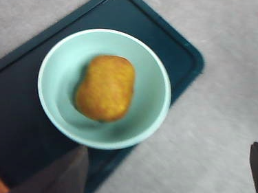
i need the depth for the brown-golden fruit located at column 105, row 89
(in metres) 0.304 m.
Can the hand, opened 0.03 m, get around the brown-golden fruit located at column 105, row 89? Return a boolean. False
